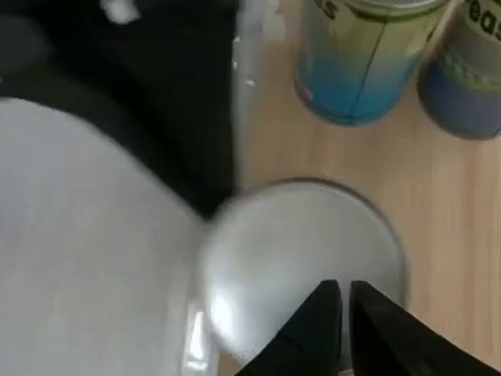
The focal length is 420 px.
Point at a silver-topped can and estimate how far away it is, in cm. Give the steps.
Pixel: (288, 247)
Endpoints: (198, 269), (406, 275)
Apparent span = √((406 − 198)² + (275 − 269)²) = 208 px
Actual span ≈ 6.8 cm
Depth = focal length × actual span ÷ apparent span = 420 × 6.8 ÷ 208 = 13.7 cm
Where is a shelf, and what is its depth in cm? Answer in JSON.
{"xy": [486, 260], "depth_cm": 23.8}
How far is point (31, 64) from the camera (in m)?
0.110
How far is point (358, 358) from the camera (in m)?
0.093
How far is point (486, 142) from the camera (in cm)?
25.4
